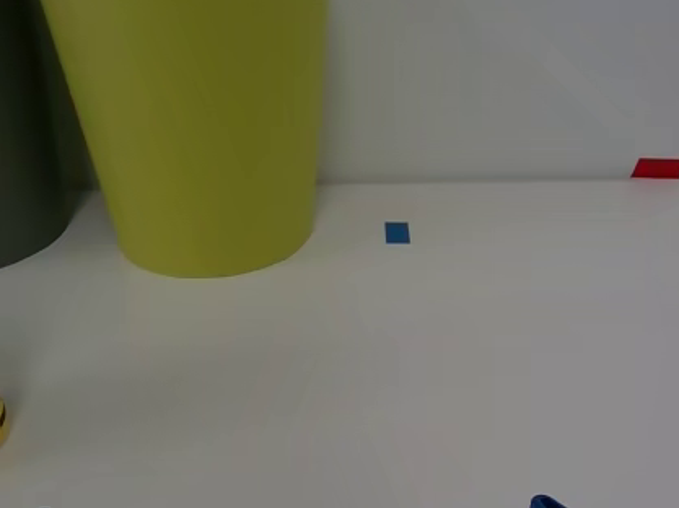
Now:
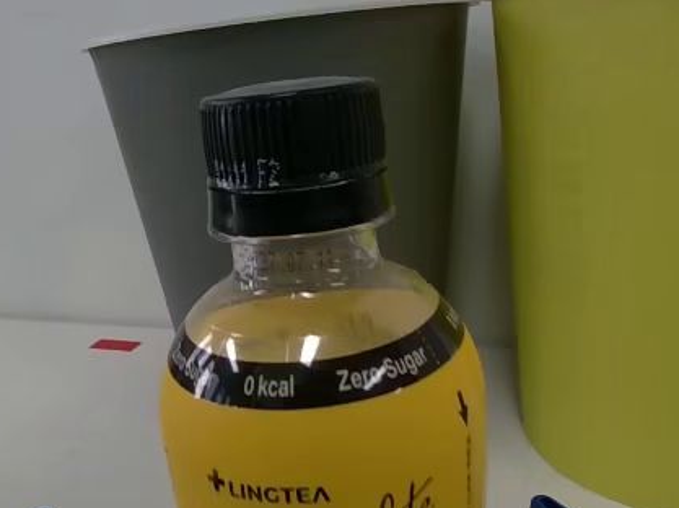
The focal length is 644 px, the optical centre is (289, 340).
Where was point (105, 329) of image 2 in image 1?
out of view
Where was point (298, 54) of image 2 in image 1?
out of view
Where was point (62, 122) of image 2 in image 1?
out of view
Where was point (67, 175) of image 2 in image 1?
out of view
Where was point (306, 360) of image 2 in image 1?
out of view
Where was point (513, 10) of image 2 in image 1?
out of view
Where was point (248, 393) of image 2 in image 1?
out of view
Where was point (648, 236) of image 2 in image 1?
[119, 90]
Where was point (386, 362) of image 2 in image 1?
out of view
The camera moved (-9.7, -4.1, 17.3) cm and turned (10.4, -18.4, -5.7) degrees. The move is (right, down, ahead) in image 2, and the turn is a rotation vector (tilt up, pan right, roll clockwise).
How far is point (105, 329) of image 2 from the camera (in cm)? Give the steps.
Match in image 1: out of view, so can't triangulate
Estimated depth: about 60.1 cm
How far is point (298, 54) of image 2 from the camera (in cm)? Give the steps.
Match in image 1: out of view, so can't triangulate
Estimated depth: about 25.8 cm
